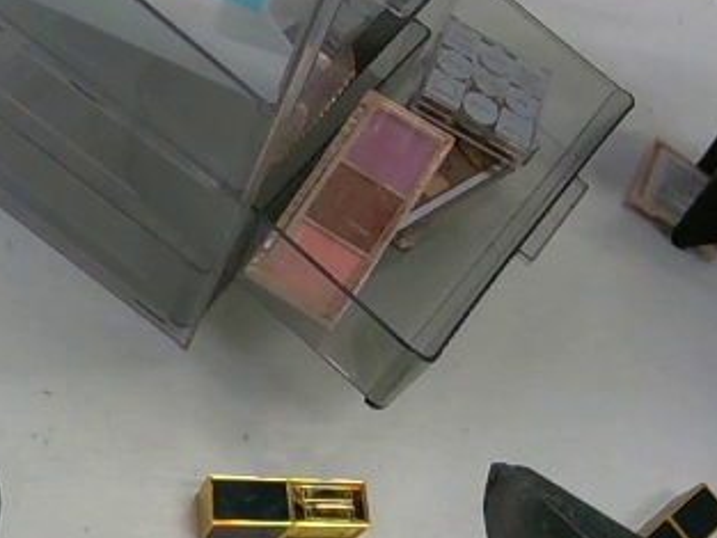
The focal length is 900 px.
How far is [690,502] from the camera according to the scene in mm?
473

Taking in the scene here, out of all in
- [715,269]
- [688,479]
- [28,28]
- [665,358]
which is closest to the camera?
[28,28]

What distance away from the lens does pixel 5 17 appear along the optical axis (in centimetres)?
36.2

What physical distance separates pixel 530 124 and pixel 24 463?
0.988 ft

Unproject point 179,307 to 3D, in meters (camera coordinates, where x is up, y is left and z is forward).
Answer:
(-0.019, 0.084, 0.417)

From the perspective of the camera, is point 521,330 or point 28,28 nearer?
point 28,28

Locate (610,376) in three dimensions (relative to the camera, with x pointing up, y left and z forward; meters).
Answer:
(-0.064, -0.145, 0.532)

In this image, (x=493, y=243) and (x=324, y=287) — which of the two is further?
(x=493, y=243)

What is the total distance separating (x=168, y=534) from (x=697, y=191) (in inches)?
17.39

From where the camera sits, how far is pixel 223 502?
14.78 inches

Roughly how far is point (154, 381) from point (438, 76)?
0.208m

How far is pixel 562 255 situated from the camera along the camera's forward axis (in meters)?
0.575

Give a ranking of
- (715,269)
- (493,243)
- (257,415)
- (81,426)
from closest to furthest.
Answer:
(81,426), (257,415), (493,243), (715,269)

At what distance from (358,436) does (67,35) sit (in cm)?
22.8

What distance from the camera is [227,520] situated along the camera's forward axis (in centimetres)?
37.1

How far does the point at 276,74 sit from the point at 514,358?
0.798ft

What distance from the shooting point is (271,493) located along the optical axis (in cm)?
38.6

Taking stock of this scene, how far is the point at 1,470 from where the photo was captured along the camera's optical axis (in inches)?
14.46

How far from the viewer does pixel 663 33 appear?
0.765 meters

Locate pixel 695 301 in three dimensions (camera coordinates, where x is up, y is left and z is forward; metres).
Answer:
(-0.022, -0.214, 0.599)

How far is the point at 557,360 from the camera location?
1.719ft

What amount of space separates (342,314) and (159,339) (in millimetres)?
113
